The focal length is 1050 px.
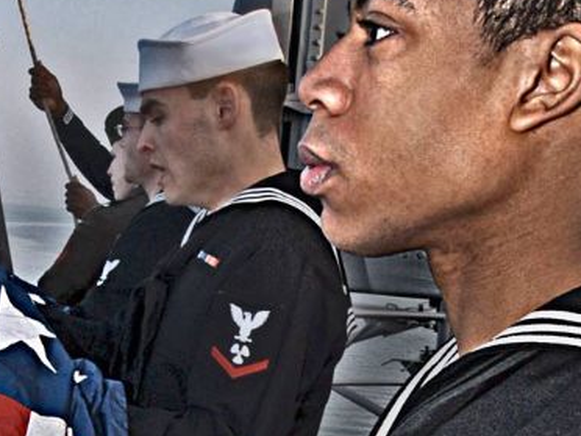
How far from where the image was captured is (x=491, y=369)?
0.68 m

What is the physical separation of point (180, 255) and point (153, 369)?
0.67 ft

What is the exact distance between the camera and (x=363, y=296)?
6.24 feet

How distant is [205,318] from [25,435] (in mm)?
345

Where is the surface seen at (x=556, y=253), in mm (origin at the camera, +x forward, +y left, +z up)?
(724, -178, -24)

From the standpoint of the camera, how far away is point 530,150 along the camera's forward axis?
2.37 feet

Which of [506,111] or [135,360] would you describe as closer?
[506,111]

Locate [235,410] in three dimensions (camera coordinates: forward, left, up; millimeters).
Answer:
(1630, 86, -299)

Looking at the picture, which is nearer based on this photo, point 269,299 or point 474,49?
point 474,49

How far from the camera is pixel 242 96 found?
185cm

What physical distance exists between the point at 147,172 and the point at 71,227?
167 mm

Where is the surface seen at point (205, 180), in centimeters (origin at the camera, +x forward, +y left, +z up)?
(184, 15, 7)

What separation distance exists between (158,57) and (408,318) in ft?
2.21

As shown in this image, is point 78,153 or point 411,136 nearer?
point 411,136

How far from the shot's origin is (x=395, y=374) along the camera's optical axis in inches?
75.7

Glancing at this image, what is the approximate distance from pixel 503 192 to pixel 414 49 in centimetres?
12

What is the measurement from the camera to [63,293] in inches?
71.6

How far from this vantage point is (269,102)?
6.09 feet

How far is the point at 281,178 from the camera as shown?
1820 mm

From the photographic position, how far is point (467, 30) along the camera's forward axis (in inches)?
28.9

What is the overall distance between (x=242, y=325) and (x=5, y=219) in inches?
17.8
